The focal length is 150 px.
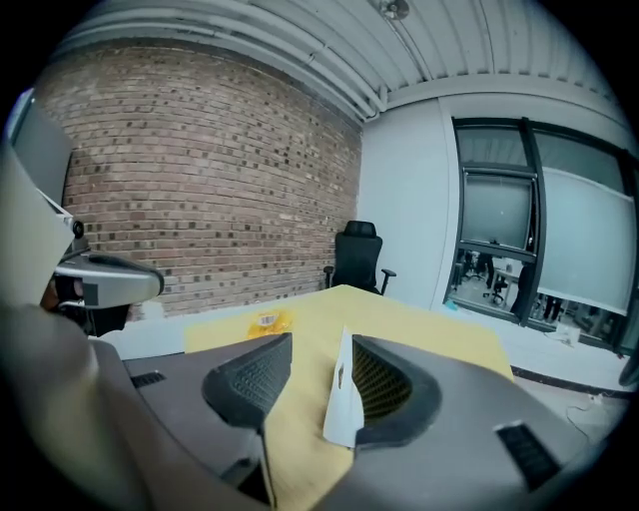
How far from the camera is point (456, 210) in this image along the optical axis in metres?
1.068

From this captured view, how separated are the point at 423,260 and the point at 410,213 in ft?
1.676

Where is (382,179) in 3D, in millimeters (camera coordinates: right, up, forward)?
(751, 969, 1571)

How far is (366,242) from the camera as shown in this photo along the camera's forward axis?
1.610 metres

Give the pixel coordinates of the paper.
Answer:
[340, 399]

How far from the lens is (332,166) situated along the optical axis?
1.460m

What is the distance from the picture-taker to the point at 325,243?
160.4cm

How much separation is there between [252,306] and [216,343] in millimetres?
1012

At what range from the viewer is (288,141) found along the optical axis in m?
1.075

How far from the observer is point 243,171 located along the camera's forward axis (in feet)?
3.011

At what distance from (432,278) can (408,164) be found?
1.239 metres

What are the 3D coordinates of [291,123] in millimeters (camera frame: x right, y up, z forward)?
(-246, 1216, 1041)

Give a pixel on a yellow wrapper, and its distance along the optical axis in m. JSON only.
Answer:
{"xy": [268, 320], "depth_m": 0.314}

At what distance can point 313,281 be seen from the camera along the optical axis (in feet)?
5.213

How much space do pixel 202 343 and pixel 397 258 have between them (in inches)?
66.97

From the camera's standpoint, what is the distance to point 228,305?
1.035 m

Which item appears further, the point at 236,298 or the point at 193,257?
the point at 236,298

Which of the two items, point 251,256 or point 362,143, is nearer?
point 251,256

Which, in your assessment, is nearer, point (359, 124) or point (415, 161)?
point (415, 161)
